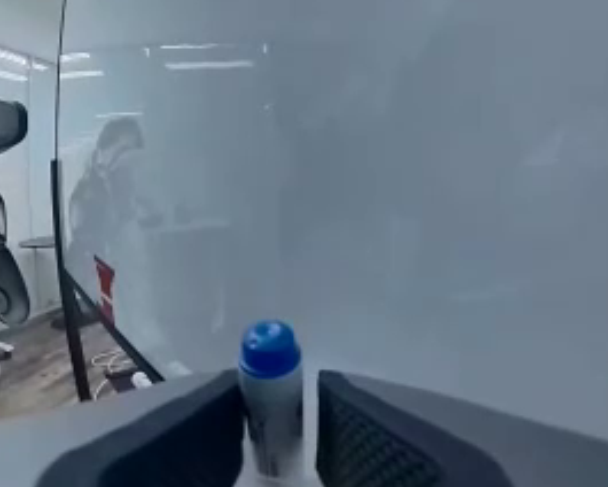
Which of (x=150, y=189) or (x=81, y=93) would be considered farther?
(x=81, y=93)

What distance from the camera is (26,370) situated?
1918 millimetres

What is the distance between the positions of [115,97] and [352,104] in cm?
38.8

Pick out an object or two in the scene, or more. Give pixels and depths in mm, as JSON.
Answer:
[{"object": "marker", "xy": [269, 423], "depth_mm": 102}]

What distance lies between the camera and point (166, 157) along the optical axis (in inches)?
11.57

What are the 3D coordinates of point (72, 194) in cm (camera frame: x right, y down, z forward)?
(-52.2, -10.3, 67.8)

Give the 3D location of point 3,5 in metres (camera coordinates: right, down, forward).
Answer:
(-2.404, -1.855, 1.798)

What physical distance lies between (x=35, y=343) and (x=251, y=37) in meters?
3.094

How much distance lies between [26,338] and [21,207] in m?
1.129

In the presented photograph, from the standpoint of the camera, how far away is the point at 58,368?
6.437 feet

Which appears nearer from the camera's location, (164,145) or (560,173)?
(560,173)

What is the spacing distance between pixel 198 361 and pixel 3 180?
319.6cm

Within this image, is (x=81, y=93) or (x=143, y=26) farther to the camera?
(x=81, y=93)

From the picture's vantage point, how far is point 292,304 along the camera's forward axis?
0.197m

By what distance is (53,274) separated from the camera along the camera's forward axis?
2811 millimetres

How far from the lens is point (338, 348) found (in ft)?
0.583

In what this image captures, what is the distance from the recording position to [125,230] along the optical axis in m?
0.403

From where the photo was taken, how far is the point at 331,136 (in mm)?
158
